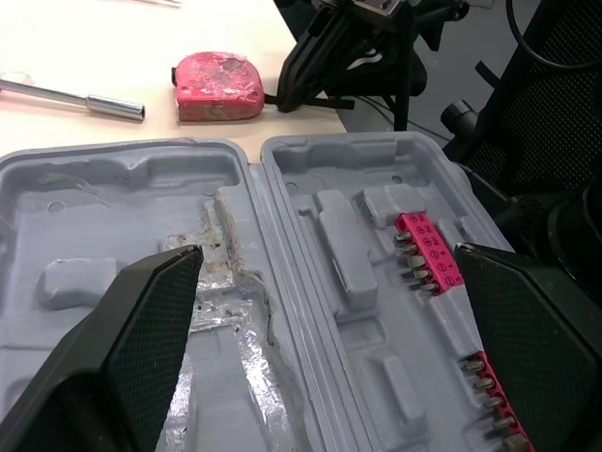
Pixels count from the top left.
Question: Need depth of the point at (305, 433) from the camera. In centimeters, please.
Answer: about 13.9 cm

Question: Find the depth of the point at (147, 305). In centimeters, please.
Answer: about 6.8 cm

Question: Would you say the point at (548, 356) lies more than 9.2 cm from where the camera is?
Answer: no

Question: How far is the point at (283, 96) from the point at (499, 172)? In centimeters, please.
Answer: about 38.6 cm

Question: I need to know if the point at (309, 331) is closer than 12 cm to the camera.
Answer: no

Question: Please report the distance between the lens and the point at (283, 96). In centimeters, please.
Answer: about 27.0 cm

